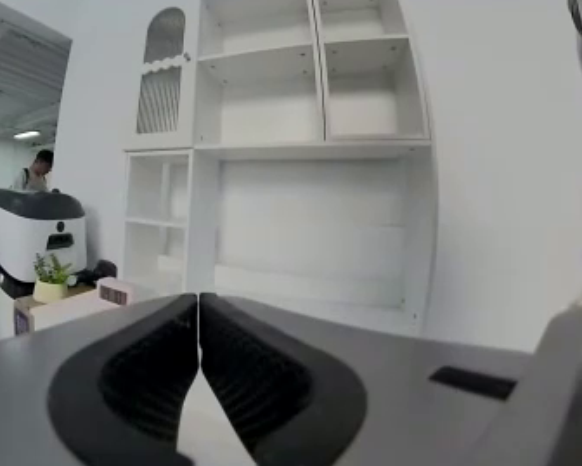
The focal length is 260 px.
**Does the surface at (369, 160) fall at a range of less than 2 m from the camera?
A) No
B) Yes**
B

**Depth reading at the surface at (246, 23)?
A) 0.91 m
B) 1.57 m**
A

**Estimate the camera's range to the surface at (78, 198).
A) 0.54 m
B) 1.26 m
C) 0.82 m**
B

